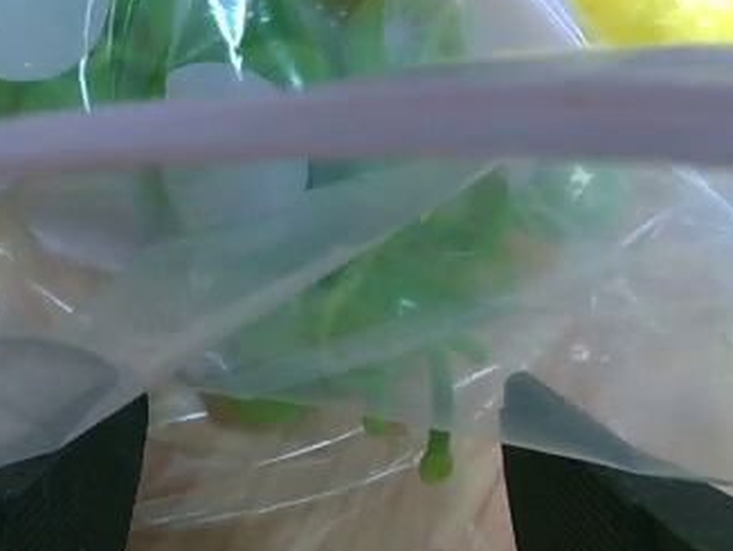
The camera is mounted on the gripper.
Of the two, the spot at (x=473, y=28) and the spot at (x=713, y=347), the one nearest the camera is the spot at (x=473, y=28).
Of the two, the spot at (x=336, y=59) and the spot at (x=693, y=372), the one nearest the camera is the spot at (x=336, y=59).
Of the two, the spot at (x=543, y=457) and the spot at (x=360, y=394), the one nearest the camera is the spot at (x=543, y=457).
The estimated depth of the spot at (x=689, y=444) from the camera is 7.2 in.
